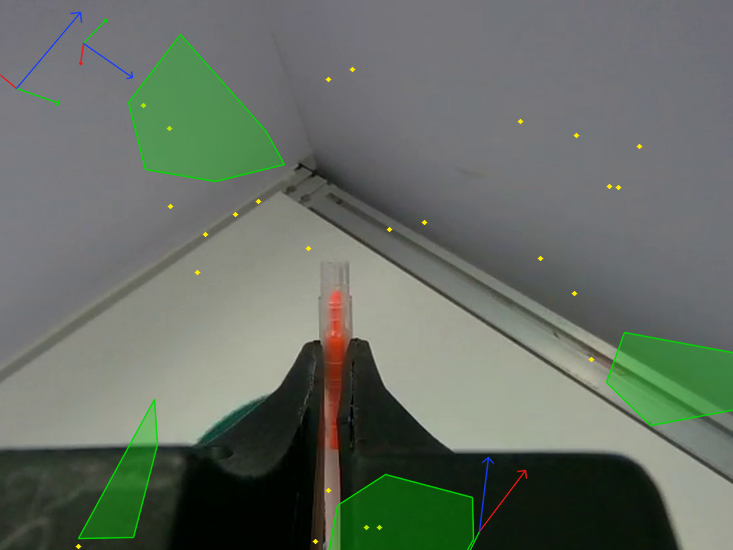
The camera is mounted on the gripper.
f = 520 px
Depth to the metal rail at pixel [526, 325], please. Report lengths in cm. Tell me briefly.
42.0 centimetres or so.
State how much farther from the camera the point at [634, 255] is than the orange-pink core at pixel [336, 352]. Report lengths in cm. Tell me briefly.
Just about 21.4 centimetres.
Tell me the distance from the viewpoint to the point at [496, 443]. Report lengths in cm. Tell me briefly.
It's roughly 34.0 centimetres from the lens.
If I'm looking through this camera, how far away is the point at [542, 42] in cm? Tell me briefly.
About 30.4 centimetres.
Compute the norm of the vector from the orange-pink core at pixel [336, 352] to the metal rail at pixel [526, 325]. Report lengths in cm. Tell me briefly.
My estimate is 32.0 centimetres.
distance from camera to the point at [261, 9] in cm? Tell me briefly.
Somewhere near 52.4 centimetres.
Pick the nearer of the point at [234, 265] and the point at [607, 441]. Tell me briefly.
That's the point at [607, 441].
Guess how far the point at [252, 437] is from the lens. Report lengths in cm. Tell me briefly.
Roughly 8.1 centimetres.
